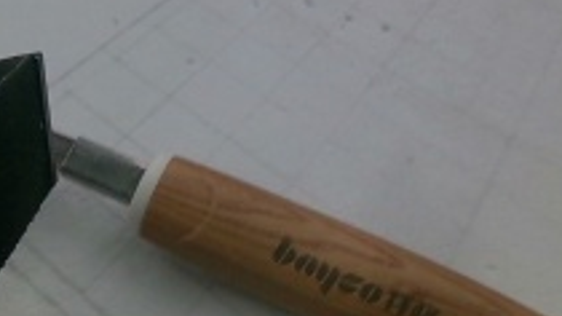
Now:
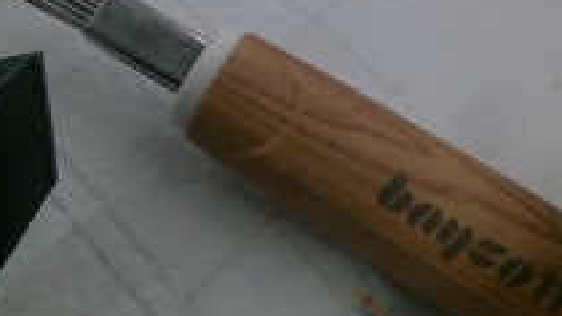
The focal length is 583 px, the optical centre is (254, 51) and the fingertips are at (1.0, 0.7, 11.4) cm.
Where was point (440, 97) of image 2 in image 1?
[324, 181]
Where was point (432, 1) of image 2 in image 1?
[313, 110]
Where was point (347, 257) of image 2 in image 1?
[267, 308]
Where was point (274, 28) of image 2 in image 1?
[198, 147]
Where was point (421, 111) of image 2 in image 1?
[311, 193]
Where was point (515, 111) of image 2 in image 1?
[379, 183]
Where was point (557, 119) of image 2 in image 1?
[411, 184]
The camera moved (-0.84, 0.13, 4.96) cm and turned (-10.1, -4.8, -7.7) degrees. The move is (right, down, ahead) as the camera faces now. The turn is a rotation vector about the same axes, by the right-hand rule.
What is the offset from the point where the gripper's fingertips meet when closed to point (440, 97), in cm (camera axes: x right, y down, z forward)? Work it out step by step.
In image 1: (324, 181)
Lens distortion: small
With the camera's turn undone = (324, 181) rotated by (10.1, 4.8, 7.7) degrees = (361, 89)
Parallax in x = 361 - 440 = -79 px
Pixels from centre = 361 - 254 = 107 px
Depth = (focal length * move right - pixels from centre * move ahead) / parallax = (583 * (-0.84) - 107 * 4.96) / (-79) = (-489.72 - 530.72) / (-79) = -1020.44 / (-79) = 12.9 cm
Right of the camera = (x - centre x) * depth / focal length = (440 - 254) * 12.9 / 583 = 4.1 cm
Down from the camera = (y - centre y) * depth / focal length = (97 - 51) * 12.9 / 583 = 1.0 cm
From the fingertips = (right, down, depth) - fingertips = (4.1, 1.0, 12.9) - (1.0, 0.7, 11.4) = (3.1, 0.3, 1.5) cm
Between the fingers? maybe
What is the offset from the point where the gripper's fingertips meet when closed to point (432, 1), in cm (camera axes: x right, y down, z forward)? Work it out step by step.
In image 1: (313, 110)
Lens distortion: small
With the camera's turn undone = (313, 110) rotated by (10.1, 4.8, 7.7) degrees = (361, 18)
Parallax in x = 361 - 432 = -71 px
Pixels from centre = 361 - 254 = 107 px
Depth = (focal length * move right - pixels from centre * move ahead) / parallax = (583 * (-0.84) - 107 * 4.96) / (-71) = (-489.72 - 530.72) / (-71) = -1020.44 / (-71) = 14.4 cm
Right of the camera = (x - centre x) * depth / focal length = (432 - 254) * 14.4 / 583 = 4.4 cm
Down from the camera = (y - centre y) * depth / focal length = (1 - 51) * 14.4 / 583 = -1.2 cm
From the fingertips = (right, down, depth) - fingertips = (4.4, -1.2, 14.4) - (1.0, 0.7, 11.4) = (3.4, -1.9, 3.0) cm
Between the fingers? no
